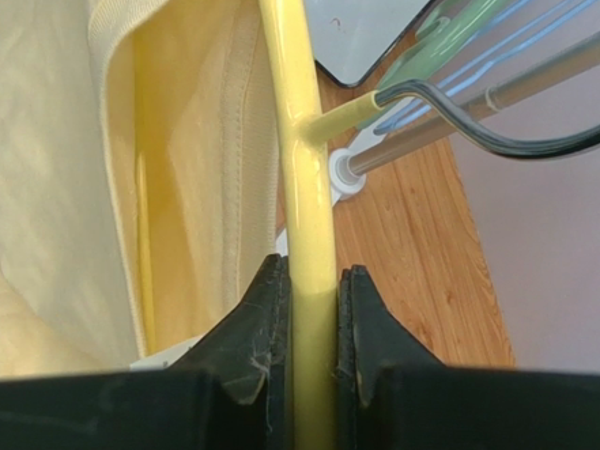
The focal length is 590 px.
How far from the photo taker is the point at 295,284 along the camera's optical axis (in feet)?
0.385

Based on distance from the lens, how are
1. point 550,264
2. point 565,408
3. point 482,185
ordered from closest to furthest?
1. point 565,408
2. point 550,264
3. point 482,185

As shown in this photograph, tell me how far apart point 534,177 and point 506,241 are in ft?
0.329

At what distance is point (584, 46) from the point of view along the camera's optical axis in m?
0.410

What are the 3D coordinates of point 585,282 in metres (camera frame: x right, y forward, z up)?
(0.352, 0.708, -0.070)

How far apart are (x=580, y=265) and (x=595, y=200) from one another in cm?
8.5

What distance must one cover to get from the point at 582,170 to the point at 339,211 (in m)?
0.295

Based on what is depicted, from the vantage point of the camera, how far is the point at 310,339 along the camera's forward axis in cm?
11.2

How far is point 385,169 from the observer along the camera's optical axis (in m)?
0.757

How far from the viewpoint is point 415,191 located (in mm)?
778

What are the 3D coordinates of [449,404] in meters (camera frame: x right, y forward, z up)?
(0.009, 0.034, -0.010)

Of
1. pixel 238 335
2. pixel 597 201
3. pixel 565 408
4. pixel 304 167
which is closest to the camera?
pixel 565 408

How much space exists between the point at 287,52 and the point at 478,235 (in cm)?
74.9

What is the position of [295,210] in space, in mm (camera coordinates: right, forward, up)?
(-1, 120, 3)

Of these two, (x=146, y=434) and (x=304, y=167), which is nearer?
(x=146, y=434)

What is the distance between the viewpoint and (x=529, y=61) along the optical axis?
709 mm

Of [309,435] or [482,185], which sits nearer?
[309,435]

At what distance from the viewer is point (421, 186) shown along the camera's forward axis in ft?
2.576

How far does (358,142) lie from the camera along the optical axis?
715mm

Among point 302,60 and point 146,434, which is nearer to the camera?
point 146,434

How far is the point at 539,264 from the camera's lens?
29.73 inches

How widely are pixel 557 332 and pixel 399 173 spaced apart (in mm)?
292
